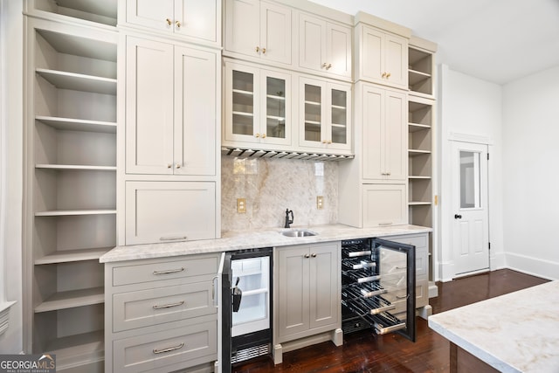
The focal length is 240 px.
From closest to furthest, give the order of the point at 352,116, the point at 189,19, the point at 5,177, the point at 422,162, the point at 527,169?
the point at 5,177 → the point at 189,19 → the point at 352,116 → the point at 422,162 → the point at 527,169

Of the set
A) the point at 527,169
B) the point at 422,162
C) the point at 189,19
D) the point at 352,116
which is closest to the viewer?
the point at 189,19

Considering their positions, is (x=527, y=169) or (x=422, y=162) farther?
(x=527, y=169)

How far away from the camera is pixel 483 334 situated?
0.81 meters

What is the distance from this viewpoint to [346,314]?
2.20m

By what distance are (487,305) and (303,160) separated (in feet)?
6.62

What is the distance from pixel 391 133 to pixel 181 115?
223cm

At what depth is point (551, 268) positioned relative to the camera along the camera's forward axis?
362 centimetres

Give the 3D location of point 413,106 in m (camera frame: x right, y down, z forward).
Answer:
(1.82, -1.09, 3.20)

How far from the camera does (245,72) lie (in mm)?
2184

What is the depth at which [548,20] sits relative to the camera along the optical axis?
2.67 m

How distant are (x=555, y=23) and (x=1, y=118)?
5255 millimetres

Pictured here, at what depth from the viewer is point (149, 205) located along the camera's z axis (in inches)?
71.0

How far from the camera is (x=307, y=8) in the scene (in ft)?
7.77

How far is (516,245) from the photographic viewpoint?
4.09 m

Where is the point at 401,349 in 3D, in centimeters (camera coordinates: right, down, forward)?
(107, 143, 207)

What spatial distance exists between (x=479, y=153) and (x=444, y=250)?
73.1 inches

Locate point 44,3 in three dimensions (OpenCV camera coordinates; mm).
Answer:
(-1724, -1343, 1724)

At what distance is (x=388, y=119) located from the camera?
2.68 meters

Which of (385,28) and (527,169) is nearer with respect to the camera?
(385,28)

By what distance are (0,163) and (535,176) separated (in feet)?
20.7

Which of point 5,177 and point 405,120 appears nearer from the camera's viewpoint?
point 5,177

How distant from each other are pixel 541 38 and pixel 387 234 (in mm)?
3355
